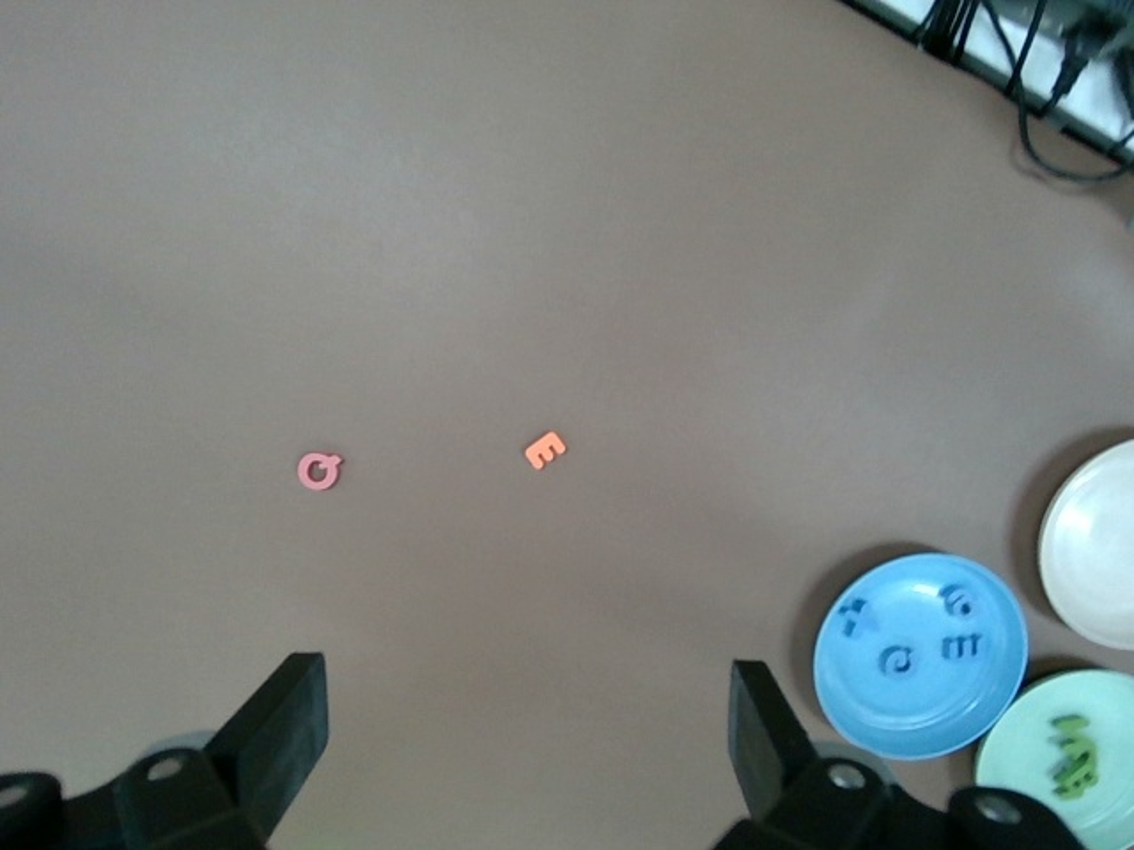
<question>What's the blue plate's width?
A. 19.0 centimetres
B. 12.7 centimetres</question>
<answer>A.</answer>
